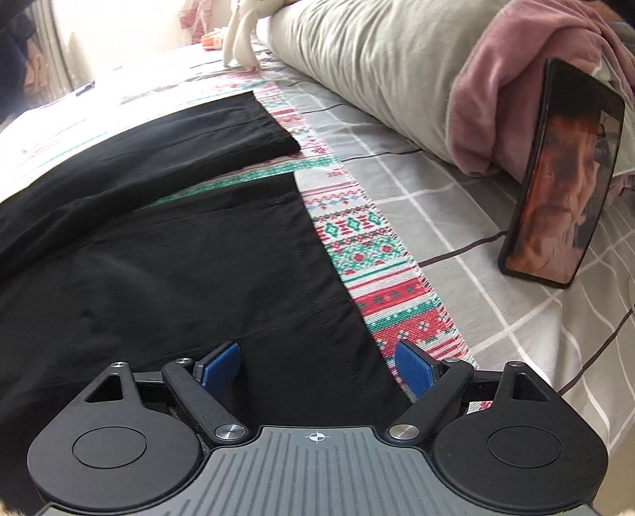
Prompt: Work out how far the long grey bolster pillow seen at (x=357, y=59) is from the black smartphone seen at (x=563, y=174). Measure in cm. Answer in a sentence.
Response: The actual distance between the long grey bolster pillow seen at (x=357, y=59) and the black smartphone seen at (x=563, y=174) is close to 22.0 cm.

Prompt: What's the z-distance of the long grey bolster pillow seen at (x=357, y=59) from the camera? Measure in cm. Answer in a sentence.
Response: The depth of the long grey bolster pillow seen at (x=357, y=59) is 24.1 cm.

Prompt: Camera distance of the pink fleece blanket seen at (x=504, y=99)? Measure in cm. Answer in a sentence.
Response: Measured from the camera, the pink fleece blanket seen at (x=504, y=99) is 14.8 cm away.

Prompt: Which has the larger distance to the camera, the grey checked sheet seen at (x=456, y=190) or the black smartphone seen at (x=563, y=174)? Answer in a sentence.
Response: In terms of distance to the camera, between the grey checked sheet seen at (x=456, y=190) and the black smartphone seen at (x=563, y=174) the larger belongs to the grey checked sheet.

Prompt: Does the point at (x=526, y=284) appear deeper in the image than the point at (x=456, y=72)? Answer yes or no.
Response: Yes.

Prompt: Is the point at (x=236, y=389) or the point at (x=191, y=460) the nearer one? Answer in a sentence.
Response: Between the point at (x=236, y=389) and the point at (x=191, y=460), the one closer to the camera is the point at (x=191, y=460).

